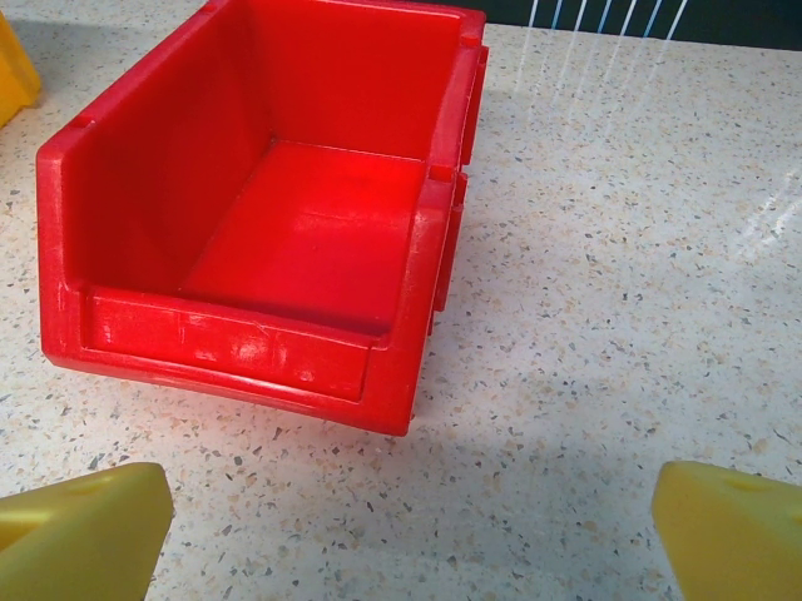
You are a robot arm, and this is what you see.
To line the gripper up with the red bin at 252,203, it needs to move 3 in left.
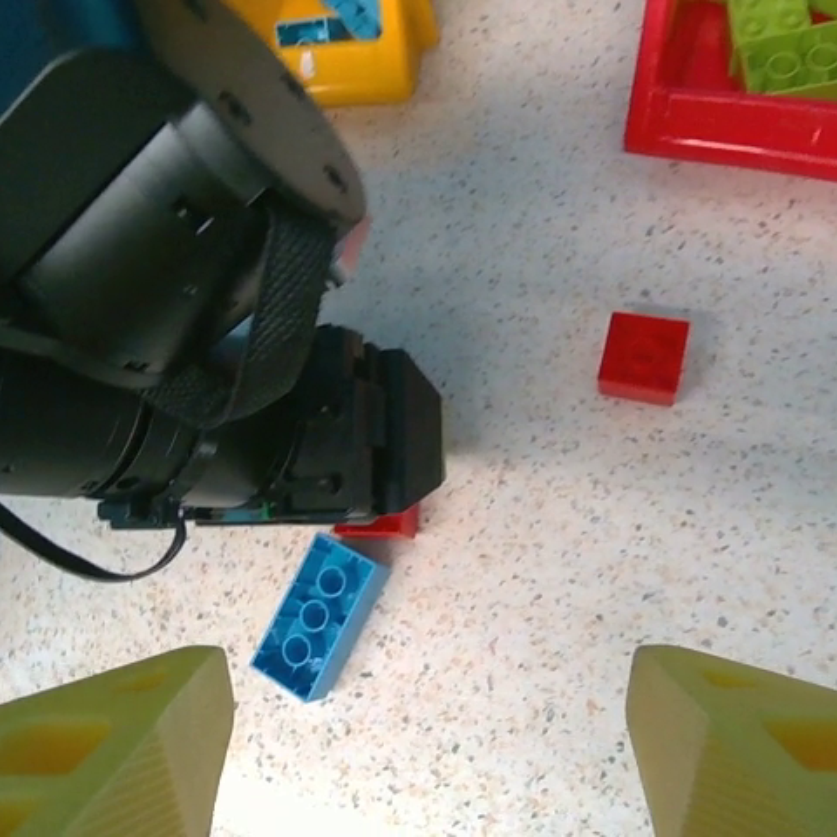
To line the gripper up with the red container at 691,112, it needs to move 4 in right.
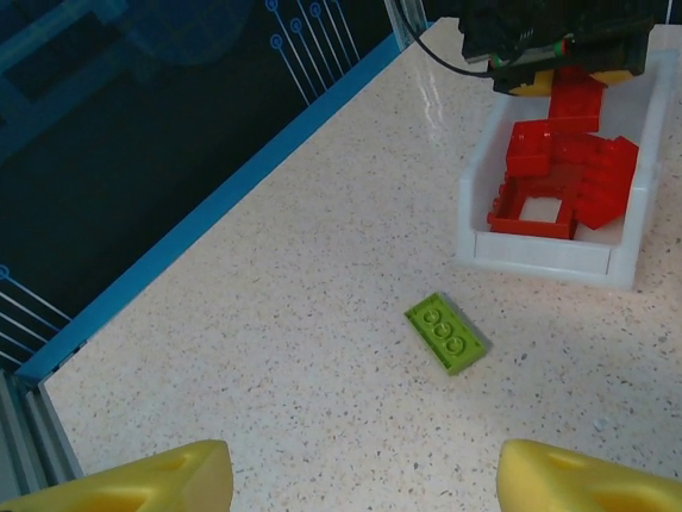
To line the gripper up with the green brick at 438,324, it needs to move 2 in right.
